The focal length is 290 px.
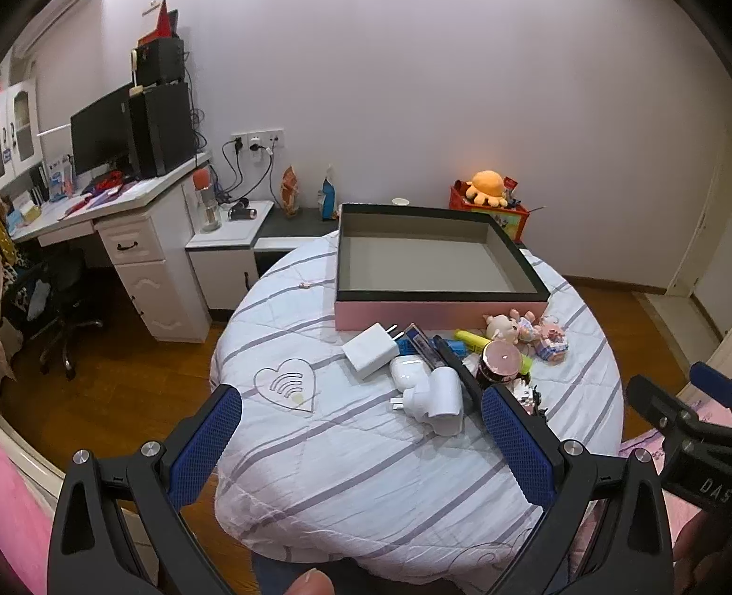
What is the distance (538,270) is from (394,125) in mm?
939

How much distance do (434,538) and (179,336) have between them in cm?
132.9

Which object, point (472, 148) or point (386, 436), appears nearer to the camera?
point (386, 436)

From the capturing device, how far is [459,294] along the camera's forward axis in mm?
323

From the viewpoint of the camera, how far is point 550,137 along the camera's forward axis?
1.054 metres

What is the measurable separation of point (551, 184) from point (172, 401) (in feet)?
6.778

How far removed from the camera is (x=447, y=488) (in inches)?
8.16

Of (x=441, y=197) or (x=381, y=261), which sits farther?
(x=441, y=197)

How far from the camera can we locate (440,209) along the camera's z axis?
0.496m

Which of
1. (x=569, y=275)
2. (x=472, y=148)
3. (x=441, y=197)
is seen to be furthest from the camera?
(x=569, y=275)

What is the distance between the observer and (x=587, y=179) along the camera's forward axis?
1174 millimetres

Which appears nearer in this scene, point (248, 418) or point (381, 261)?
point (248, 418)

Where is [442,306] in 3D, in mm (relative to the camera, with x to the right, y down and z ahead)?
(89, 10, 330)

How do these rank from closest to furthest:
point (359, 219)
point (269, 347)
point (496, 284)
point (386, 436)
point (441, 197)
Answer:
point (386, 436)
point (269, 347)
point (496, 284)
point (359, 219)
point (441, 197)

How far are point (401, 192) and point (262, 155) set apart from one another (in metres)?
0.661

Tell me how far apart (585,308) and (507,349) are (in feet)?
0.890

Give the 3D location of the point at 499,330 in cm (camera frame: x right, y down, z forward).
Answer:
(15.5, 3.7, 31.1)

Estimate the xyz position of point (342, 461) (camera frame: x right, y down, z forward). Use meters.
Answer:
(-0.020, 0.143, 0.225)

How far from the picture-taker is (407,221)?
0.505 meters

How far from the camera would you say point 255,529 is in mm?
187

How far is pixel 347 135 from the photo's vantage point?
1.109m

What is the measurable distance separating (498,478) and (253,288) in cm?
39.0

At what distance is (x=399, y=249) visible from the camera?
1.586ft
